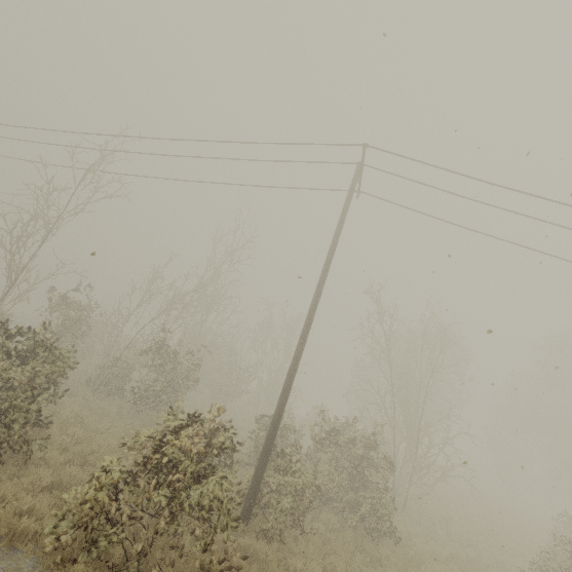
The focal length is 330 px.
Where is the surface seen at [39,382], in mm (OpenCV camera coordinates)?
(-6415, 2518, 8403)

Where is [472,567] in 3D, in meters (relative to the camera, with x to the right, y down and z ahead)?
(6.39, 9.68, 11.58)

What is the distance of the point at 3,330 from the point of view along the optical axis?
8.44m

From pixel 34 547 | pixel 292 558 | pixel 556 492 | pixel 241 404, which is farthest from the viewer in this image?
pixel 556 492

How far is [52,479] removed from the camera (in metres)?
7.86

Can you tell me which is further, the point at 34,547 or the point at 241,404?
the point at 241,404

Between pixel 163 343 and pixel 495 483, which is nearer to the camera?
pixel 163 343

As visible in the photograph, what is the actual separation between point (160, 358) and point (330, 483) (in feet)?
29.8

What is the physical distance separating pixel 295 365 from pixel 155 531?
529 cm

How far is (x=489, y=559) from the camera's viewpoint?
14038mm

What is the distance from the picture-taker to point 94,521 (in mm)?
5751

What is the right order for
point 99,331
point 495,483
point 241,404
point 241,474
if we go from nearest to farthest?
1. point 241,474
2. point 99,331
3. point 241,404
4. point 495,483

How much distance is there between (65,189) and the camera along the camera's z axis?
15.7m

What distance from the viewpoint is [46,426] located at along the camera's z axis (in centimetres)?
977

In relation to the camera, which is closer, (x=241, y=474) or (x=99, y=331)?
(x=241, y=474)

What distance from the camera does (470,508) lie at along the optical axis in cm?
2220

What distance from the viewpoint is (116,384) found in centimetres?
1781

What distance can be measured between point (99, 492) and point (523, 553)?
20105 millimetres

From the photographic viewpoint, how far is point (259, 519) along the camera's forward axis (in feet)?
29.9

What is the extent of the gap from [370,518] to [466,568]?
3.76 metres

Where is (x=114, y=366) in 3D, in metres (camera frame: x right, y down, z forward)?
(-9.32, 4.36, 17.62)

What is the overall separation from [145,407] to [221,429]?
925 cm

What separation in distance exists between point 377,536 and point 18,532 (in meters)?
9.82
